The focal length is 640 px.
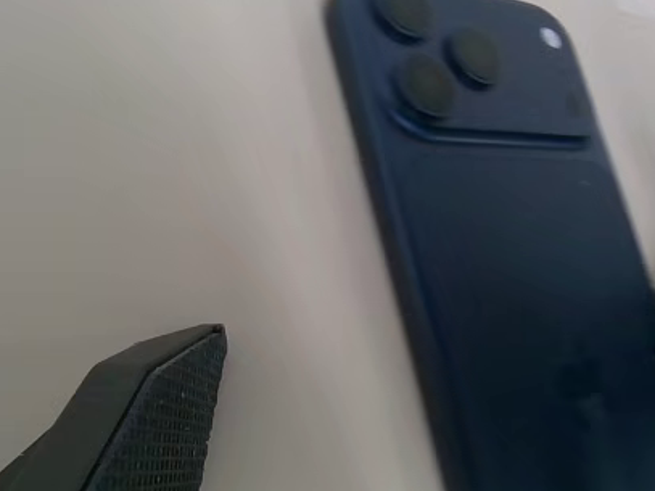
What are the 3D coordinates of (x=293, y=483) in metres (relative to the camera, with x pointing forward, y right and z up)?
(0.101, -0.005, -0.038)

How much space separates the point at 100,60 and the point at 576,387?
0.359ft

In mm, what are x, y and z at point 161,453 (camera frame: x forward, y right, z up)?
(75, -19, -25)

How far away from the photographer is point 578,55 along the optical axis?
0.610ft

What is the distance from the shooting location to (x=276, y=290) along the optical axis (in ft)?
0.37

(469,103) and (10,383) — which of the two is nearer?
(10,383)

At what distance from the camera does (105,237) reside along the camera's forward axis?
0.10 meters

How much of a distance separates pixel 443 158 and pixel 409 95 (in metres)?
0.01

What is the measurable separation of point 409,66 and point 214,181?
48 mm

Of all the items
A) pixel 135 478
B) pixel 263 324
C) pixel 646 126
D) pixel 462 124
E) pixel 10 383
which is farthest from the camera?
pixel 646 126

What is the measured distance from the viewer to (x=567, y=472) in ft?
0.39

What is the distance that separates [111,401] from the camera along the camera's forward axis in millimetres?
71

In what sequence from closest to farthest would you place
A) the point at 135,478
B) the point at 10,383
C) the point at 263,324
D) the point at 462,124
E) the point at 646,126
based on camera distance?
the point at 135,478, the point at 10,383, the point at 263,324, the point at 462,124, the point at 646,126

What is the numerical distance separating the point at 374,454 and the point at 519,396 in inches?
1.23

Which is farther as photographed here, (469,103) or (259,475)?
(469,103)

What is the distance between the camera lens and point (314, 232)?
12.0cm

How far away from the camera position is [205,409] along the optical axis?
0.09 m

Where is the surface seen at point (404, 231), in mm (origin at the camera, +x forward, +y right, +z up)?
(121, 15, 3)

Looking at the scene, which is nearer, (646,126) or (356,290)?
(356,290)

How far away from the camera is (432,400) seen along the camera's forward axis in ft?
0.38

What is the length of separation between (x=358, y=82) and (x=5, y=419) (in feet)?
0.28

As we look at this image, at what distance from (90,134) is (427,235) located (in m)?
0.06

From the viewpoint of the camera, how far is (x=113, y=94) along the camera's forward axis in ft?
0.37
